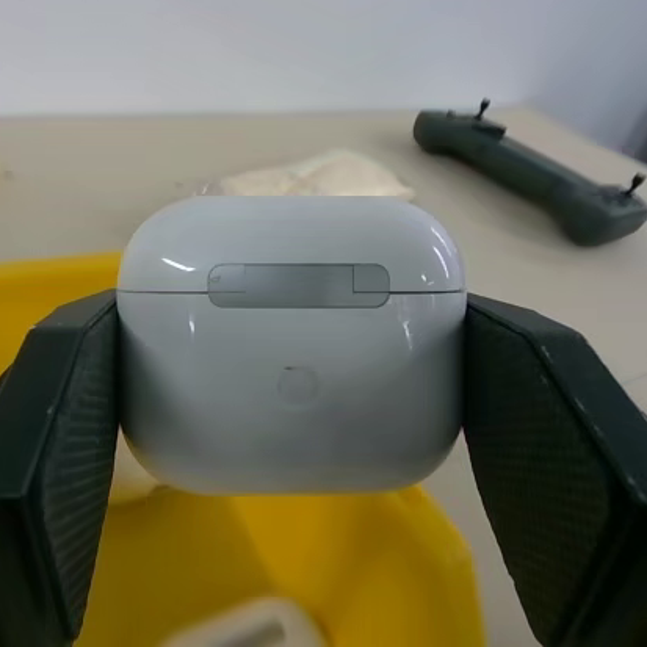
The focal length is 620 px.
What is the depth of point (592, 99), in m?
0.860
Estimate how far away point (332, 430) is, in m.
0.086
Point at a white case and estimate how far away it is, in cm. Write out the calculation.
Location: (292, 345)
Edges: (122, 345), (461, 345)
Apparent size = 461 - 122 = 339 px
True size: about 4.9 cm
Distance from the camera = focal length * true size / apparent size = 620 * 4.9 / 339 = 9.0 cm
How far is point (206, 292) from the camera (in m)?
0.087
